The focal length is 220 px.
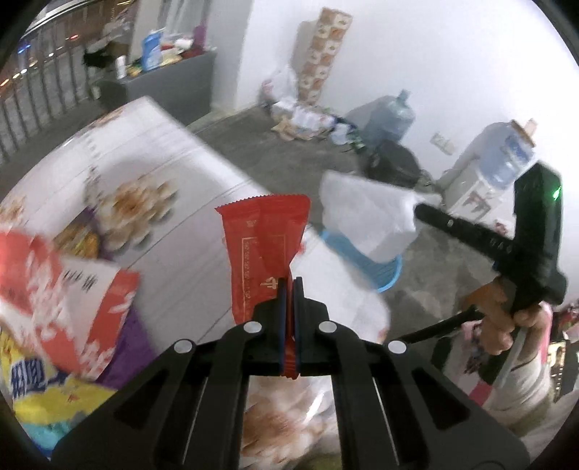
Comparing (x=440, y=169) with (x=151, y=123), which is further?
(x=440, y=169)

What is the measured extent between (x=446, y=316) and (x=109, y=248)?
113.3cm

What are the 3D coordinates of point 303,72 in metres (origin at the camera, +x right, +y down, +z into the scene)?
(0.080, -1.040, 1.201)

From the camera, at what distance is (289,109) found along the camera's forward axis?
3.847ft

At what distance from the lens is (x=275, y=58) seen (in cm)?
111.3

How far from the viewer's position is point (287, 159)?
104.8cm

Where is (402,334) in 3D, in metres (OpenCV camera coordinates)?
(0.416, 0.386, 0.692)

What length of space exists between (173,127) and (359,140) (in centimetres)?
121.4

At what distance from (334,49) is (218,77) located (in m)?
0.732

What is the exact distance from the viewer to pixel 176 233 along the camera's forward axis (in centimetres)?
20.5

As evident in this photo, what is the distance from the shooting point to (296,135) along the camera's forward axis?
1149mm

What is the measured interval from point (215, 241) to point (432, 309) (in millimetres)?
947

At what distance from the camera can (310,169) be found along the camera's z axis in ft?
3.429

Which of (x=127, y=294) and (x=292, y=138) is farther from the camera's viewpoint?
(x=292, y=138)

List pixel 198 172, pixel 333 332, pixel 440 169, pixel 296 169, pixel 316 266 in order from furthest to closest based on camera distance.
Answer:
pixel 440 169, pixel 296 169, pixel 198 172, pixel 316 266, pixel 333 332

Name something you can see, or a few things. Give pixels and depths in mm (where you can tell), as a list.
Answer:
- white patterned table (173, 159): 258 mm
- red snack wrapper (262, 246): 130 mm
- white tissue (366, 220)

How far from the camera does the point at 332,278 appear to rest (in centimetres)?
22.1

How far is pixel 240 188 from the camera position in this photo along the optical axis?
0.258 meters
